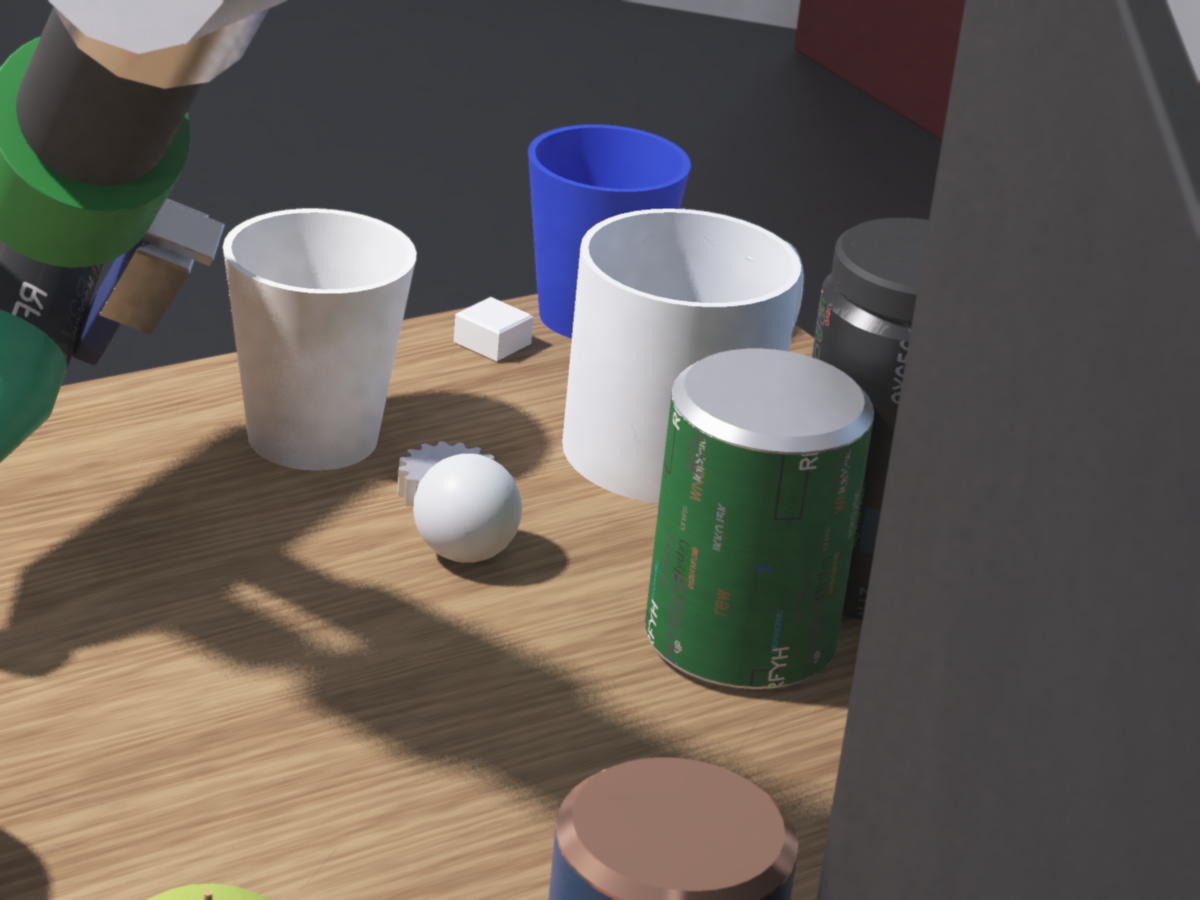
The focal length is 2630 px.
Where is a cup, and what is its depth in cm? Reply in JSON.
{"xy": [315, 335], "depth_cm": 105.2}
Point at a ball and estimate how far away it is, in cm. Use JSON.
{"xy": [467, 508], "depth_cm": 101.6}
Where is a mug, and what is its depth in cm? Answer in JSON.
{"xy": [663, 333], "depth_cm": 105.7}
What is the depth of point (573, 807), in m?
0.714
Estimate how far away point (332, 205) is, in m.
2.989
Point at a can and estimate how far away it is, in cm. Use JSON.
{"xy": [757, 518], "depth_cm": 94.0}
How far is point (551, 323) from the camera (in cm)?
122.1
